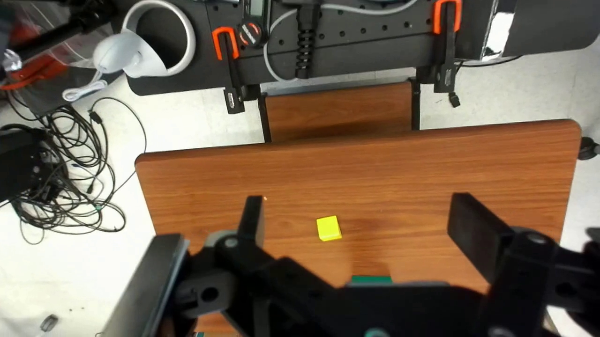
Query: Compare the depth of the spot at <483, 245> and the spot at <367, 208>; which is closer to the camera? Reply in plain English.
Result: Comparing the spot at <483, 245> with the spot at <367, 208>, the nearer to the camera is the spot at <483, 245>.
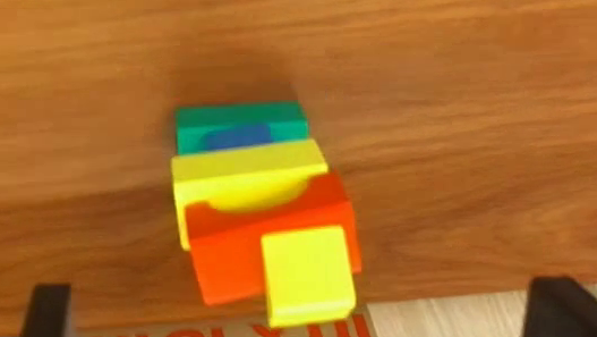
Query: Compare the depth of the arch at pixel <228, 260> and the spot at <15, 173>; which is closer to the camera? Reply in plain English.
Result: Comparing the arch at pixel <228, 260> with the spot at <15, 173>, the nearer to the camera is the arch at pixel <228, 260>.
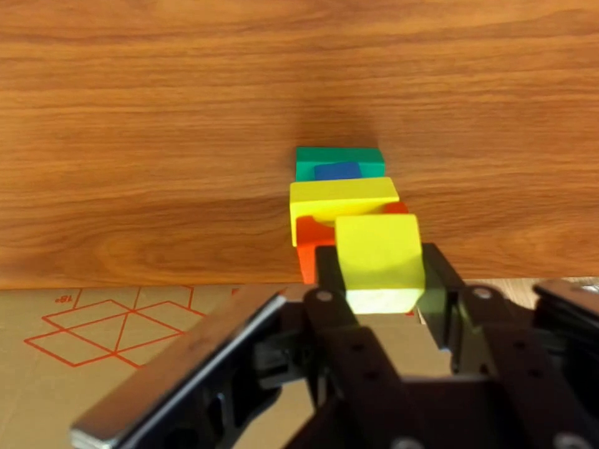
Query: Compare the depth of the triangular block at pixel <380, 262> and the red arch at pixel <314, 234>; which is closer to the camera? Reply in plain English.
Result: Comparing the triangular block at pixel <380, 262> with the red arch at pixel <314, 234>, the nearer to the camera is the triangular block.
